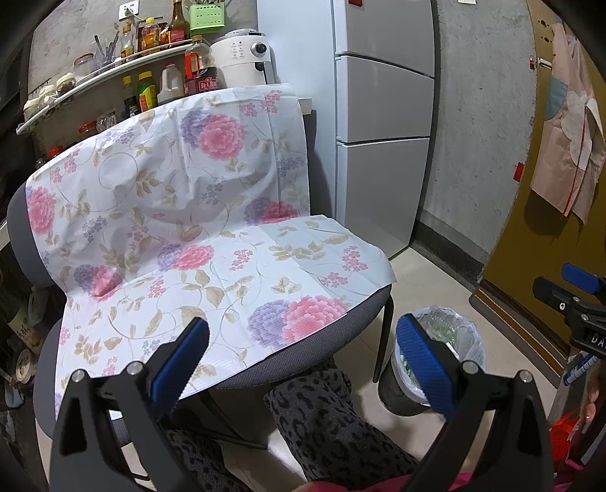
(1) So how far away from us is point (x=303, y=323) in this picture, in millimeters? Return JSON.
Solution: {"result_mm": 342}
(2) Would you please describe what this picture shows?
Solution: A kitchen area seen from a gripper camera, with a flower-patterned cover draped over a seat, a refrigerator, a shelf of bottles and jars, a lined waste bin, and a person's legs in patterned trousers.
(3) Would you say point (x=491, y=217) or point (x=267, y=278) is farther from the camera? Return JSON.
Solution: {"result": "point (x=491, y=217)"}
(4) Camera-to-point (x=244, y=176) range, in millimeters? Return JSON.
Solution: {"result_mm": 519}
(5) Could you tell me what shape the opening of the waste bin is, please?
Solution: The opening of the waste bin is round.
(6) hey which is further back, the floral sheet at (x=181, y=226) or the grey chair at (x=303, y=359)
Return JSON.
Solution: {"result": "floral sheet"}
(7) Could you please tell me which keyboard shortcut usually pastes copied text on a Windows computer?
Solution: Ctrl + V
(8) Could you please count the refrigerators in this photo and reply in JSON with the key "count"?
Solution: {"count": 1}
